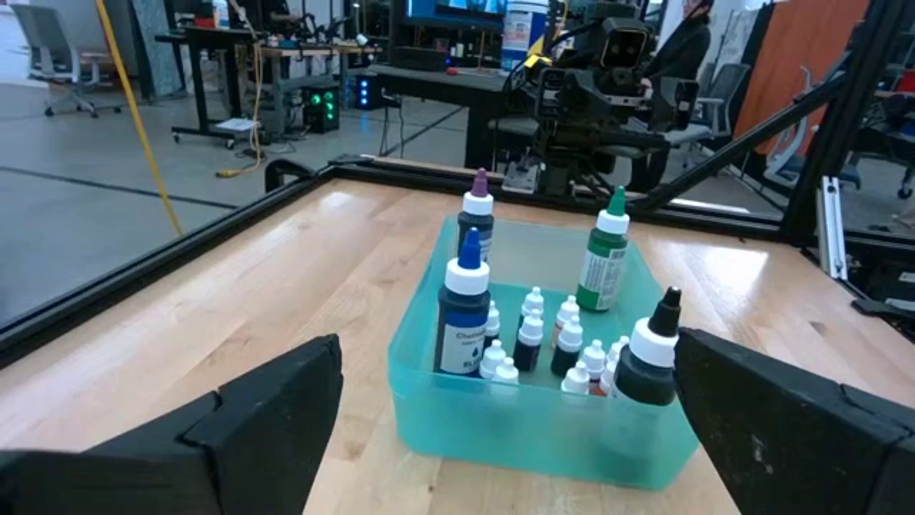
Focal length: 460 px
What move in the plane normal to the approach direction makes the tool tip face the small dark bottle at 644,379 head-on? Answer: Right: 85 millimeters; down: 85 millimeters.
What's the remaining forward stroke to the white cap at 493,355? Answer: 165 millimeters.
End effector frame, image vertical: up or down toward the white cap at 493,355? Answer: Down.
how far forward must the claw go to be level with the small dark bottle at 644,379 Answer: 110 millimeters.
How much do the fingers need to go left or right to get in line with the blue-labelled bottle at 462,293? Answer: Left: 10 millimeters.
